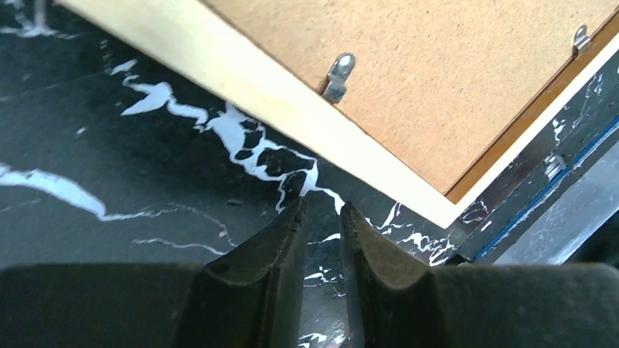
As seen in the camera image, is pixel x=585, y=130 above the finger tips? Yes.
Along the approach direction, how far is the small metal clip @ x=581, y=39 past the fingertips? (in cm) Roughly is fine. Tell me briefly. Estimated 8 cm.
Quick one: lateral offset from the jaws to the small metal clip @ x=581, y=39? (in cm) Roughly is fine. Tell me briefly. Approximately 13 cm right.
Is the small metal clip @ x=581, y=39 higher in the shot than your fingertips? Yes.
